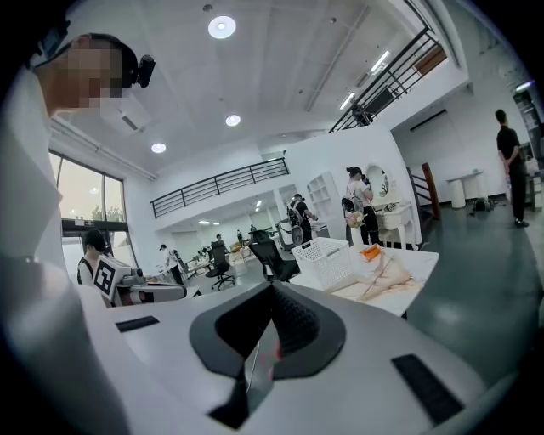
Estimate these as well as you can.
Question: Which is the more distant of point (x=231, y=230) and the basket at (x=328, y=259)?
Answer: Point (x=231, y=230).

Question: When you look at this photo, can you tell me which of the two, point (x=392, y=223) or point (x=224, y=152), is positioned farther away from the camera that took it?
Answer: Point (x=224, y=152).

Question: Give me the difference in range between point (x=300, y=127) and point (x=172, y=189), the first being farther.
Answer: 1.00 m.

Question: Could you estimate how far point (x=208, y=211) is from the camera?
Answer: 4.72 m.

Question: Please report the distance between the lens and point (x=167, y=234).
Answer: 4.76 m.

